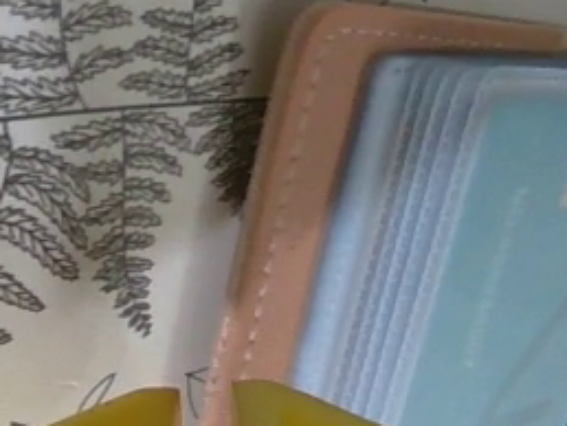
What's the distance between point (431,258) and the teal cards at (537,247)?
About 0.020 meters apart.

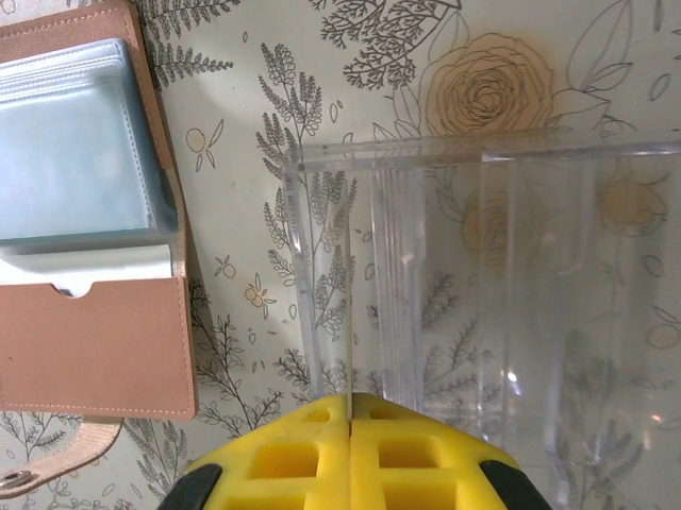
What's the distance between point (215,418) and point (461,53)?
About 0.183 meters apart.

